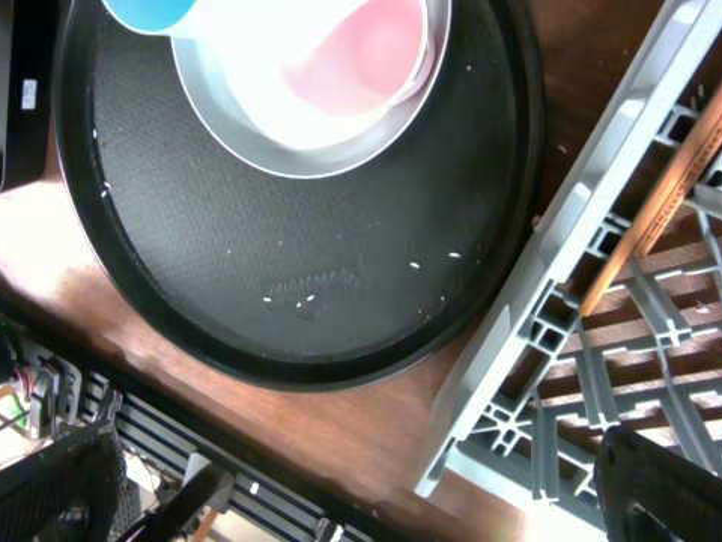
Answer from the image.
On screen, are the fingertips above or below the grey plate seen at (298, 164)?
below
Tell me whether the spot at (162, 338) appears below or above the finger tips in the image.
above
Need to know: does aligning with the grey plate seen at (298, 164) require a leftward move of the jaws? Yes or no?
yes
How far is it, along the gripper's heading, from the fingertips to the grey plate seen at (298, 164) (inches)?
10.1 in
